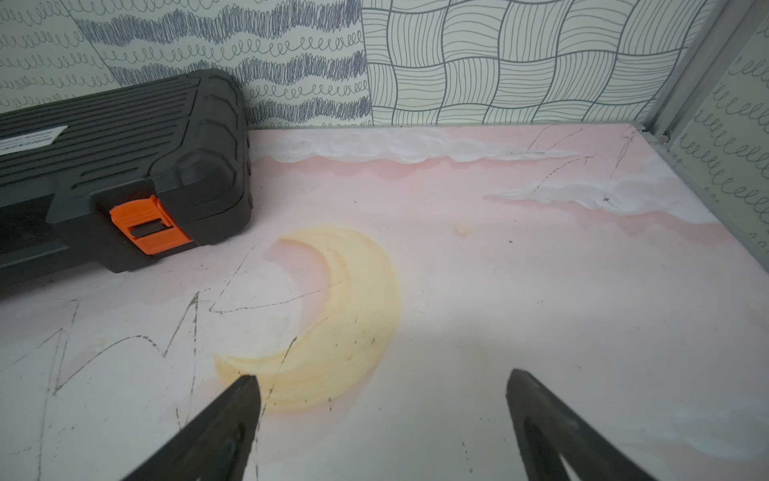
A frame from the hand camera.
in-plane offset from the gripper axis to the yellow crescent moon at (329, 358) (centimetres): 4 left, then 7 down
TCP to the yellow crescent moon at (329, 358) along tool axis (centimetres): 7
